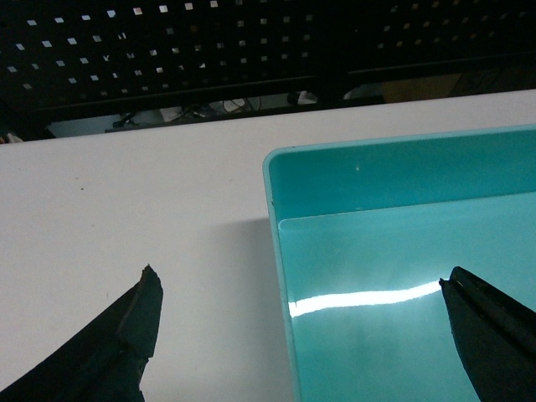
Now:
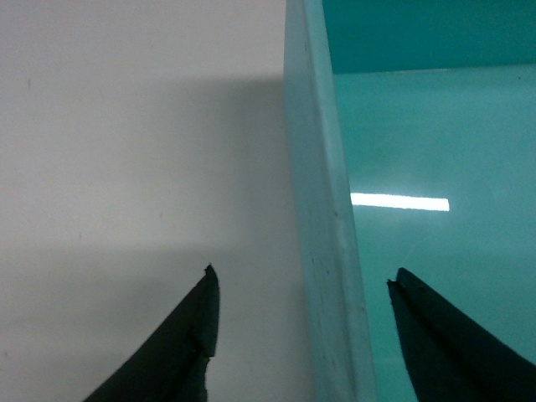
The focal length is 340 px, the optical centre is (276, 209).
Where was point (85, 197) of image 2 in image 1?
hidden
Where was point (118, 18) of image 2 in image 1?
[152, 241]
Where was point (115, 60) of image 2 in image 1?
[154, 269]
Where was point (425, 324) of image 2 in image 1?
on the gripper
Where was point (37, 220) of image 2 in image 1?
hidden
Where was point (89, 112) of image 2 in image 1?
hidden
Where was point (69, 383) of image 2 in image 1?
out of view
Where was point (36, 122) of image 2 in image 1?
hidden
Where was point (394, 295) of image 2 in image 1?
on the gripper
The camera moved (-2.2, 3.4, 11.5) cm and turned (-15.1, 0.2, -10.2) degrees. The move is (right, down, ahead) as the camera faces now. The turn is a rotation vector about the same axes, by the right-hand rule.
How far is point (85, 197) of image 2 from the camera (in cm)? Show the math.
Match in image 1: hidden, so can't triangulate
Depth ≈ 16.0 cm
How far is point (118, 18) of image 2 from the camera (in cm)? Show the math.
Match in image 1: (152, 241)
Lens distortion: small
Without the rotation = (152, 241) rotated by (15.1, -0.2, 10.2) degrees = (153, 128)
Shift in y = 128 - 18 = 110 px
Pixels from centre = 128 - 209 = -81 px
Depth = (focal length * move down - pixels from centre * move ahead) / shift = (340 * 3.4 - (-81) * 11.5) / 110 = (1156 - (-931.5)) / 110 = 2087.5 / 110 = 19.0 cm
